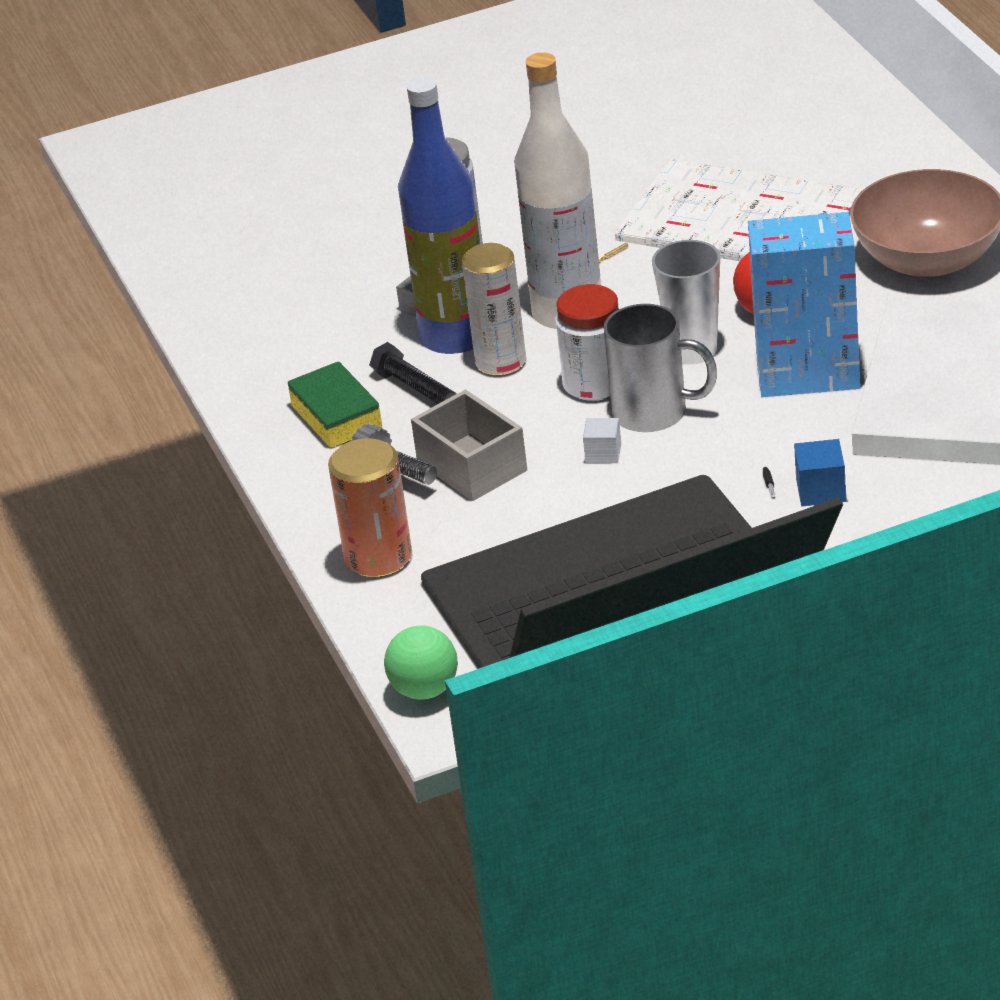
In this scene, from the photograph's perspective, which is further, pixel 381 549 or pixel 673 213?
pixel 673 213

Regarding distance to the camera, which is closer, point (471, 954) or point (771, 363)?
point (771, 363)

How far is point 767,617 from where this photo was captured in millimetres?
2560

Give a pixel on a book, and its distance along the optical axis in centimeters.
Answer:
[723,205], 345.7 centimeters

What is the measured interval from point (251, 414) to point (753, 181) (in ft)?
2.09

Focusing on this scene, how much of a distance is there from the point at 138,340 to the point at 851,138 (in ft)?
4.64

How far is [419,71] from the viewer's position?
3773mm

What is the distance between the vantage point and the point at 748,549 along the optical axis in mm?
2766

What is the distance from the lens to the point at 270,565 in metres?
4.17

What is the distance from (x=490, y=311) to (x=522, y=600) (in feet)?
1.26

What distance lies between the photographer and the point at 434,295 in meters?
3.26

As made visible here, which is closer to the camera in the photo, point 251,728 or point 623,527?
point 623,527

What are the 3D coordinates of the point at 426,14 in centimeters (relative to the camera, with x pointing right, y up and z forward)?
(-12.2, 80.9, 529.5)

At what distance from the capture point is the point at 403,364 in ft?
10.69

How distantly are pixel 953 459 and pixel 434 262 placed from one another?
0.57 meters

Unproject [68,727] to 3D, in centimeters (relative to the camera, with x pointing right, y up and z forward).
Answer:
(-53.7, -28.3, 395.6)

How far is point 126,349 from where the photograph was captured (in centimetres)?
460.3

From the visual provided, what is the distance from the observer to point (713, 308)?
3.21 m

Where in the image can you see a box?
(804,304)
